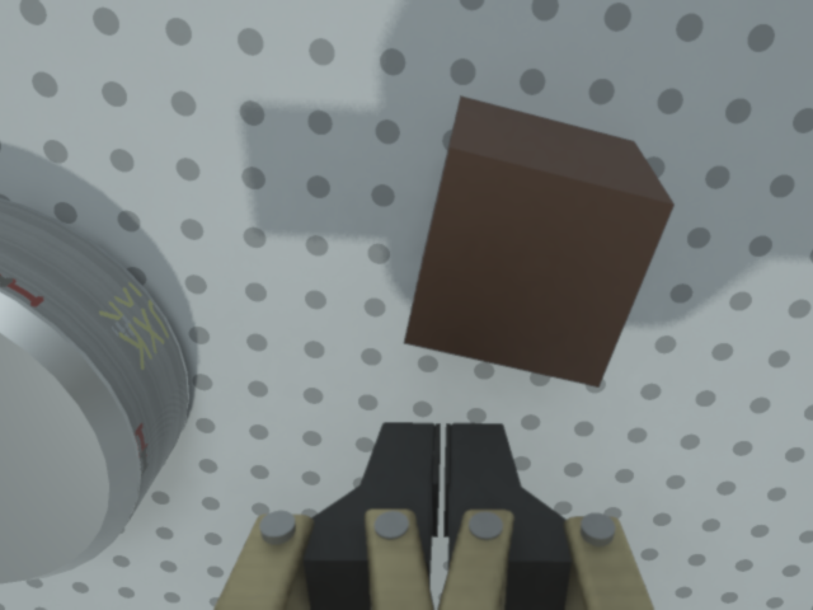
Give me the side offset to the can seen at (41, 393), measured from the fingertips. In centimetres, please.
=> 7.4 cm left, more or less.
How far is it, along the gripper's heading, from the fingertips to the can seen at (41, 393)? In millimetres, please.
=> Estimated 14 mm.
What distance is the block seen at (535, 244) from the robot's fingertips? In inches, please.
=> I estimate 1.5 in.
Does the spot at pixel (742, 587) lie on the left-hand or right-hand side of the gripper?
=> It's right for the spot at pixel (742, 587).
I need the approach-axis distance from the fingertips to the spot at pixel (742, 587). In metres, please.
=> Around 0.040 m to go.
